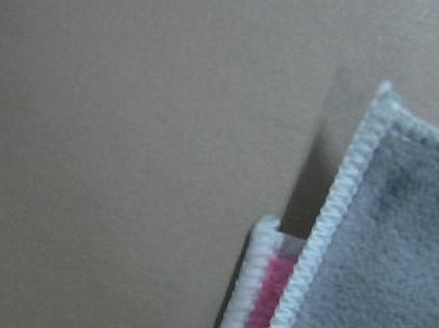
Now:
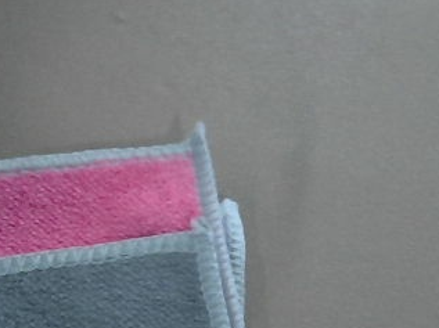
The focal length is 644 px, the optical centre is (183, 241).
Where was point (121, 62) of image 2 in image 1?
out of view
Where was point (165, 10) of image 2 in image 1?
out of view
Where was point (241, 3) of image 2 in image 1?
out of view
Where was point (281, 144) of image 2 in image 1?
out of view
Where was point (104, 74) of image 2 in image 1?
out of view
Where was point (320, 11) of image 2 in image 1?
out of view
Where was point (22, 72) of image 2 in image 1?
out of view
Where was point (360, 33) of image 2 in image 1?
out of view
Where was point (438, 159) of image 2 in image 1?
out of view
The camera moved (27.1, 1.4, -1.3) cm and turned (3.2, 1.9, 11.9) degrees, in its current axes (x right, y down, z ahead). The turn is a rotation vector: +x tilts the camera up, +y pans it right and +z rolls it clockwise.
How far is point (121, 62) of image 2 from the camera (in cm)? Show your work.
In image 1: out of view, so can't triangulate
Depth by eye ≈ 21.9 cm
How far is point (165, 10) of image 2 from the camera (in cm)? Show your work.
In image 1: out of view, so can't triangulate
Depth by eye ≈ 22.3 cm
